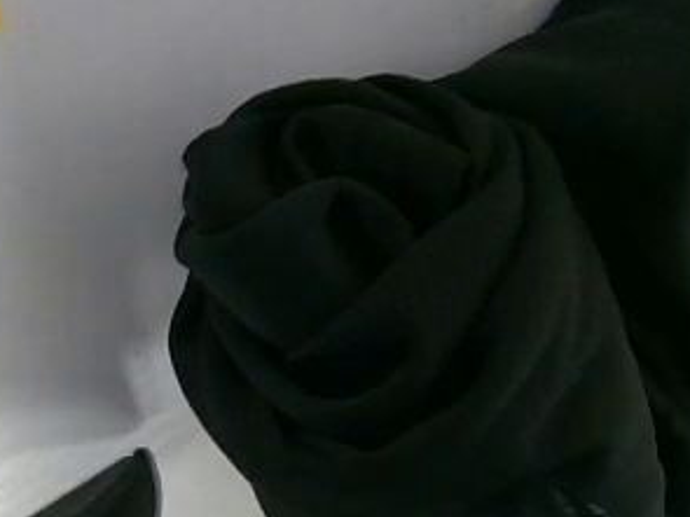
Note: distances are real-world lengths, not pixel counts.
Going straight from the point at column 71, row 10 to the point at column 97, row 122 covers 1.5 cm.
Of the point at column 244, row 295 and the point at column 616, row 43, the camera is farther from the point at column 616, row 43.
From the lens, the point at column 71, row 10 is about 12.5 cm away.
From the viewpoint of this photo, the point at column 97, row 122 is 13.3 cm away.
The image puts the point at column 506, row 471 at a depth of 12.8 cm.
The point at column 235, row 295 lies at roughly 12.4 cm from the camera.
